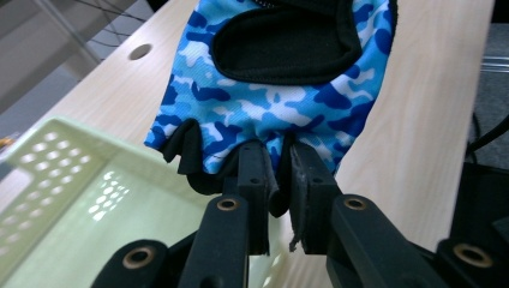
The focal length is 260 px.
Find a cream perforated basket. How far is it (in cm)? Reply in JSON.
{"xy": [94, 195], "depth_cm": 30.8}
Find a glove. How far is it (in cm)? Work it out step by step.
Pixel: (276, 78)
Edge pixels: (165, 97), (376, 97)
Apparent span = 376 − 165 = 211 px
Actual span ≈ 7.8 cm
Distance from the camera = focal length × actual span ÷ apparent span = 260 × 7.8 ÷ 211 = 9.6 cm
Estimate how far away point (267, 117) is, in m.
0.096
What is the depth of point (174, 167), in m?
0.198
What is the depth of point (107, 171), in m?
0.326
